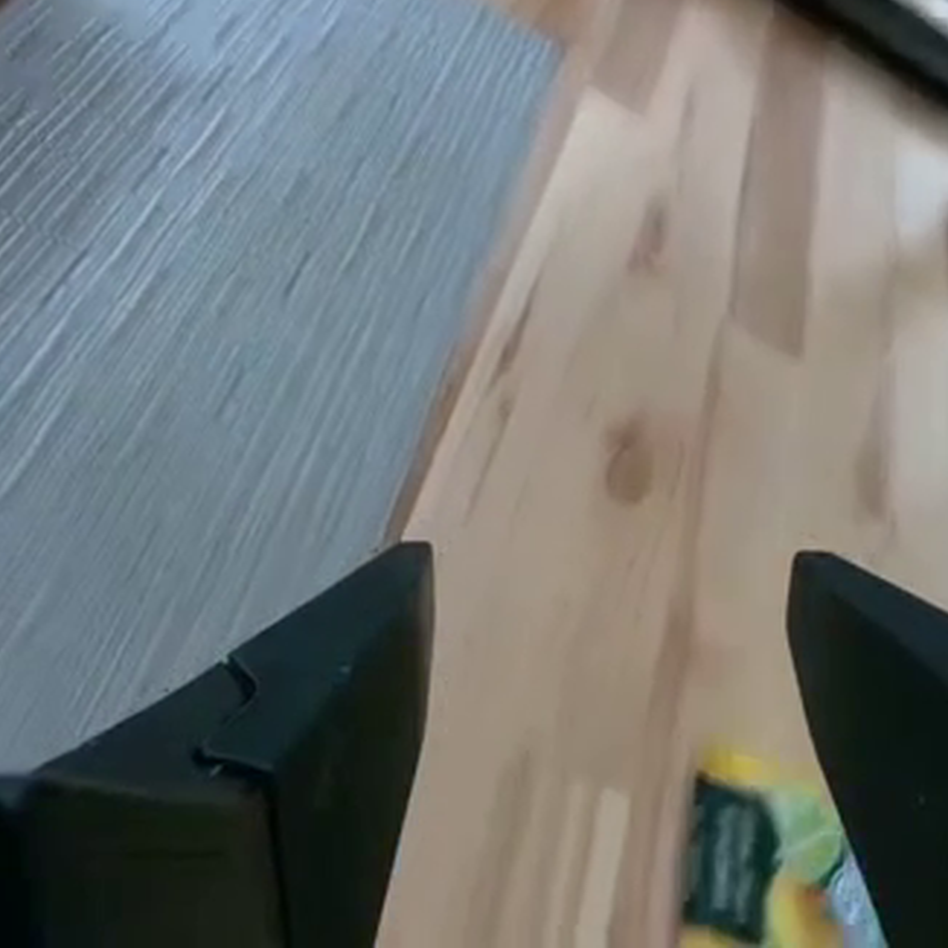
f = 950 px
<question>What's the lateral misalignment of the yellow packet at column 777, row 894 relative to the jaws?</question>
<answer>Close to 57 millimetres to the right.</answer>
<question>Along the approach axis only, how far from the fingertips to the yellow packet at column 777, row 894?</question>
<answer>Roughly 116 millimetres ahead of the tips.</answer>
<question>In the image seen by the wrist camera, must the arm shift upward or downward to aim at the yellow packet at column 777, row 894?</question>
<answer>Down in the wrist-cam view.</answer>
